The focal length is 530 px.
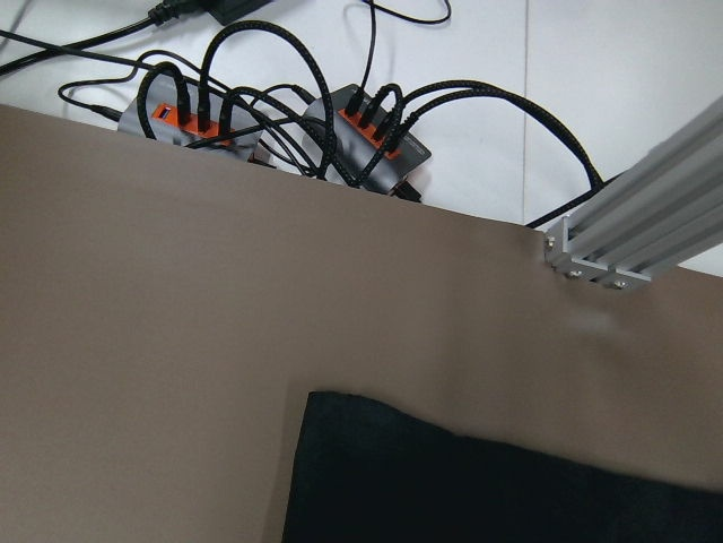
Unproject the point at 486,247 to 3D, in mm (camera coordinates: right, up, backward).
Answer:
(86, 19, -362)

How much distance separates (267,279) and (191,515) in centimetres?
13.3

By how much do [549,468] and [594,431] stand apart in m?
0.04

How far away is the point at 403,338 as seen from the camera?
12.80 inches

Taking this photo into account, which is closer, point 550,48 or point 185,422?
point 185,422

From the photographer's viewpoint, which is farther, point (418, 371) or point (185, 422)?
point (418, 371)

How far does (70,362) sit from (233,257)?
10.4 centimetres

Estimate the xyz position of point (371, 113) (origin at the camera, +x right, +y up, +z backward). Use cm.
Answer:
(0.7, 13.0, -42.4)

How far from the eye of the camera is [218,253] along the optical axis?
320 mm

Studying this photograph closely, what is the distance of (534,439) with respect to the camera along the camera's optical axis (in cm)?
31.9

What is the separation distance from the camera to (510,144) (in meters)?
0.51

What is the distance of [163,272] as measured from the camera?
30.8 cm

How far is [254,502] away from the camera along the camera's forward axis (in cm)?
27.3

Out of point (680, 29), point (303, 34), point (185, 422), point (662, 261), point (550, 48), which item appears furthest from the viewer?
point (680, 29)

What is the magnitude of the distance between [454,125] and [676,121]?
26.5 centimetres

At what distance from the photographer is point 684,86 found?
0.60m

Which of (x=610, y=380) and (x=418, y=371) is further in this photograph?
(x=610, y=380)

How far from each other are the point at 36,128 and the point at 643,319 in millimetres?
419

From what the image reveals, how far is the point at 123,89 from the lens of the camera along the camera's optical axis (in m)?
0.43

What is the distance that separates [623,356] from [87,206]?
13.98 inches

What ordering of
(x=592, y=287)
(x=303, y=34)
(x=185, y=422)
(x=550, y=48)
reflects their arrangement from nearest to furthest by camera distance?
(x=185, y=422)
(x=592, y=287)
(x=303, y=34)
(x=550, y=48)

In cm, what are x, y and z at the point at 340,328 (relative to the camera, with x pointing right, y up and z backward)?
(-1.3, -3.3, -31.9)

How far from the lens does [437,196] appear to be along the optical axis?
1.531 ft
